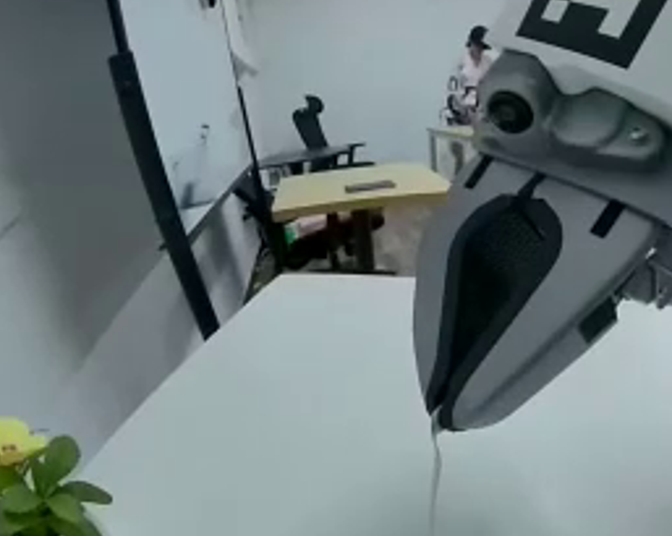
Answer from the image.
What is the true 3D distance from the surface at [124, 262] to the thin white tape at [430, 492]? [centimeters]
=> 106.4 cm
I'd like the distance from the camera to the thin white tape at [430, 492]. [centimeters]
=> 23.9 cm
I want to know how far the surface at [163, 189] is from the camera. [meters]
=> 0.650 m
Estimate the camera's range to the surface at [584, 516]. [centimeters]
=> 19.3 cm
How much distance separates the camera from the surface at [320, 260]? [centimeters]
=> 231.3 cm
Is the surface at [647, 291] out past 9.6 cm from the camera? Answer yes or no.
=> Yes
